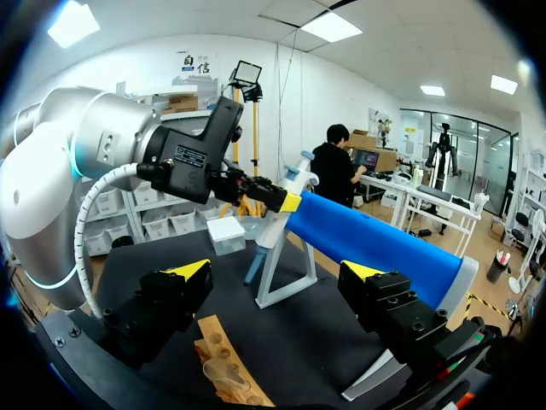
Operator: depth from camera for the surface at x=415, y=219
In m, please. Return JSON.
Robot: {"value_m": 2.3}
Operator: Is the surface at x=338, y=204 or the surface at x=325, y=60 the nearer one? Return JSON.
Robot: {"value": "surface at x=338, y=204"}
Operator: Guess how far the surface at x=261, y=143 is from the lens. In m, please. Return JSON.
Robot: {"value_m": 2.4}
